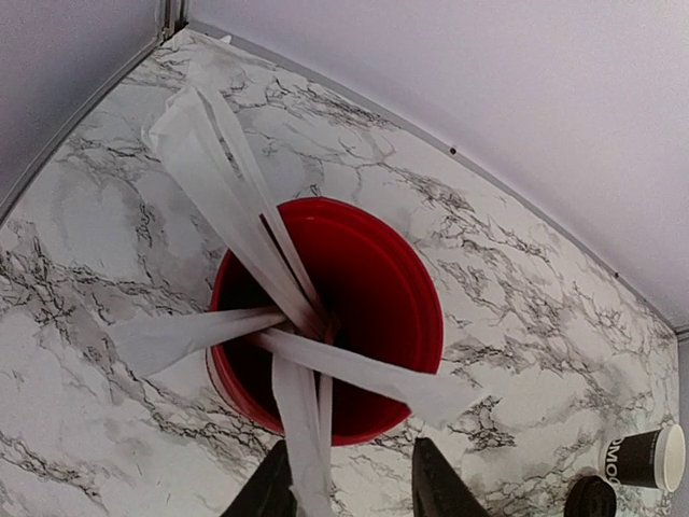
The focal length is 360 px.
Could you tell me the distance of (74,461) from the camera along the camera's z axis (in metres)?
0.188

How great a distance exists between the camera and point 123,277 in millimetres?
252

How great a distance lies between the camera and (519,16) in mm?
295

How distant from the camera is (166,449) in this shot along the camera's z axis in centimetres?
22.1

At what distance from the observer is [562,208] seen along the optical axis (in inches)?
19.66

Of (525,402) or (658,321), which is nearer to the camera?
(525,402)

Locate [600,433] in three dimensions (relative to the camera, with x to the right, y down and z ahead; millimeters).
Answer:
(352, 237, 393)

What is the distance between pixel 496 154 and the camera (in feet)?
1.525

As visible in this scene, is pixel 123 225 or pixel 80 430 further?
pixel 123 225

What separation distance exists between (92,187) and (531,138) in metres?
0.505

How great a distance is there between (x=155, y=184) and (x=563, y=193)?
0.529 metres

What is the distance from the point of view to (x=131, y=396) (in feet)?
0.737

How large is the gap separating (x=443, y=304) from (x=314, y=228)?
220 millimetres

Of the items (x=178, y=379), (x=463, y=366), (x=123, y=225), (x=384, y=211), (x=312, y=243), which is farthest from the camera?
(x=384, y=211)

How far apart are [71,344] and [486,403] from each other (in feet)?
1.251

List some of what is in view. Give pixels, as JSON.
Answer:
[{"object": "white sticks", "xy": [216, 194]}]

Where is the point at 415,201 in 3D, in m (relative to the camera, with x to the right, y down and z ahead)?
(0.071, -0.070, 0.395)

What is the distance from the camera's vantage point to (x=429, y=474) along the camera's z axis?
0.238 ft
